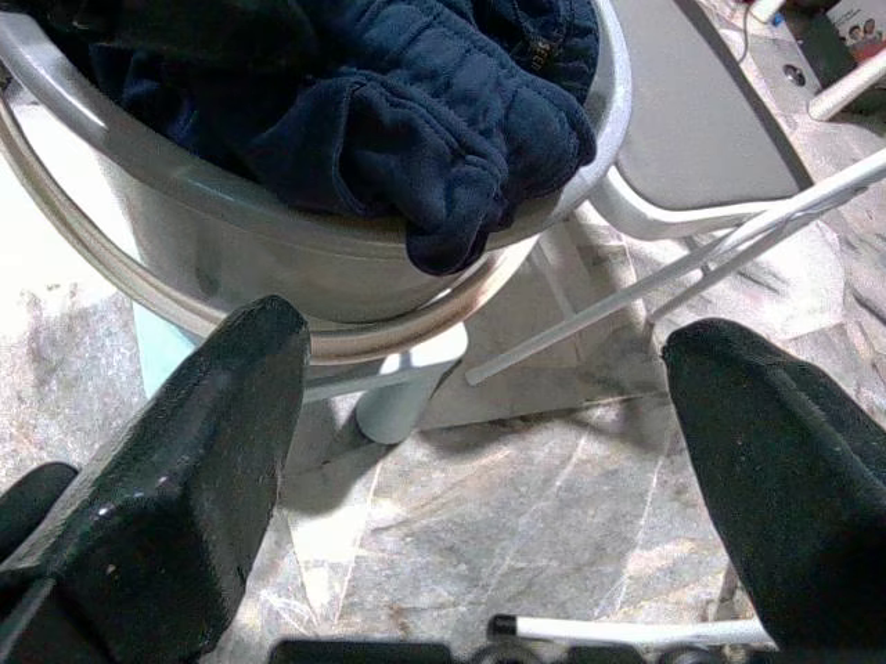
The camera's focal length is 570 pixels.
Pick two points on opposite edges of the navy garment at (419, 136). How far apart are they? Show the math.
Physical size ≈ 16.0 cm
Edge pixels: (168, 136), (593, 136)
Size in pixels = 593 − 168 = 425 px
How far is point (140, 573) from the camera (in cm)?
5.9
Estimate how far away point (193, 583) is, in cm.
6.4
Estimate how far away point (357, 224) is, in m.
0.199
